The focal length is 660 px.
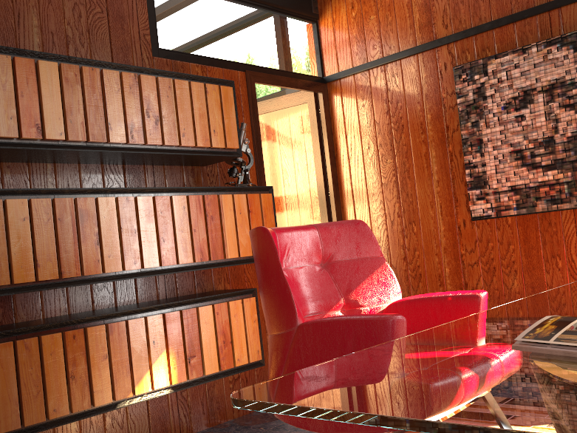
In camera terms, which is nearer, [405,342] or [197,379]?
[405,342]

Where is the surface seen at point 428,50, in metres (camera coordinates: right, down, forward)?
(0.82, -0.97, 3.85)

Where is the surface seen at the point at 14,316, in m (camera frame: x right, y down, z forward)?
(-1.12, 0.41, 2.68)

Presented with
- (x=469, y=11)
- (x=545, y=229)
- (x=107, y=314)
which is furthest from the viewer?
(x=469, y=11)

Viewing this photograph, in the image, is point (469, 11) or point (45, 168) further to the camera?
point (469, 11)

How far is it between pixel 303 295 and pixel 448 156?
70.0 inches

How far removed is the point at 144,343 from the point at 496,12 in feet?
8.26

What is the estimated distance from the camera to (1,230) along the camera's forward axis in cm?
236

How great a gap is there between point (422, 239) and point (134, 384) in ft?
6.49

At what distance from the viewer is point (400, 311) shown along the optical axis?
2.36 m

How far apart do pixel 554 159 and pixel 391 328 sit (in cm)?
195

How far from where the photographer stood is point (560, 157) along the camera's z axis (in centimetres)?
330

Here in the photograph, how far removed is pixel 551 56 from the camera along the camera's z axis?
3.30 meters

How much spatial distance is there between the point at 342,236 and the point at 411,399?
5.12ft

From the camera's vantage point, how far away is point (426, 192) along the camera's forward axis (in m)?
3.90

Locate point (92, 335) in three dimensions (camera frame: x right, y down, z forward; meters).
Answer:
(-0.77, 0.47, 2.58)

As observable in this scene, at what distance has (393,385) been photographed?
1.06m

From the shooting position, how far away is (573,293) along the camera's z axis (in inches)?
80.1

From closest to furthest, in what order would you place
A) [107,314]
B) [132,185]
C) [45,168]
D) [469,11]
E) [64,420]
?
[64,420] < [107,314] < [45,168] < [132,185] < [469,11]

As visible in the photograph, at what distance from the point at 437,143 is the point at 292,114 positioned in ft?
3.60

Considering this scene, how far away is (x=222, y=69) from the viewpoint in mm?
3701

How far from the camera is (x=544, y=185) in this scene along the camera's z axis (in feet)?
11.0
